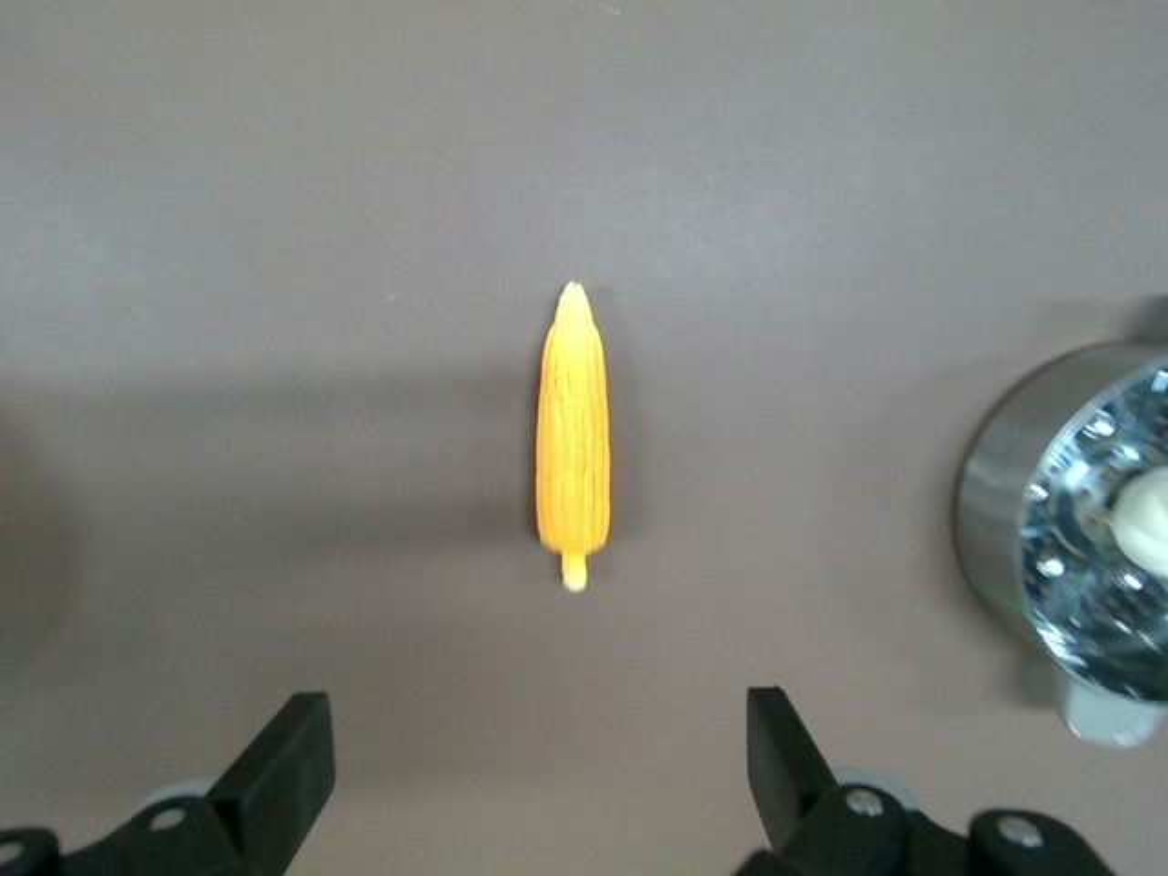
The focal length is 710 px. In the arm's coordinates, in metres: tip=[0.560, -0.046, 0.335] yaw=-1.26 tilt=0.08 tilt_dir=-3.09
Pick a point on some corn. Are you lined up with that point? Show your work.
Corn: at (573, 511)
Going straight down, the gripper lands at: (576, 446)
Offset right in the image ≈ -0.002 m
Offset up in the image ≈ -0.043 m
Image right, in the arm's axes = (cos(yaw), sin(yaw)) = (cos(-1.26), sin(-1.26)) = (0.306, -0.952)
Image up, in the arm's axes = (-sin(yaw), cos(yaw)) = (0.952, 0.306)
Move = offset right · image right + offset up · image up = -0.002 · (0.306, -0.952) + (-0.043) · (0.952, 0.306) = (-0.042, -0.011) m
Target = tip + move = (0.560, -0.046) + (-0.042, -0.011) = (0.518, -0.057) m
Distance to move = √((-0.042)² + (-0.011)²) = 0.043 m
Lined up (within 0.02 m)? 0.043 ≥ 0.02, so no
